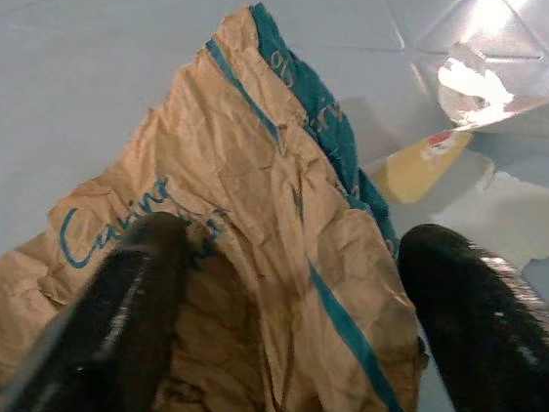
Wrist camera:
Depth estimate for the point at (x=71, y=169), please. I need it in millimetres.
140 mm

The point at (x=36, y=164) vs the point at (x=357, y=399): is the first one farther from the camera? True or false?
true

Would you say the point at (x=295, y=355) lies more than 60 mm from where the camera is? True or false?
true

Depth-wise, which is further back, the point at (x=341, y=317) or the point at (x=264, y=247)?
the point at (x=264, y=247)

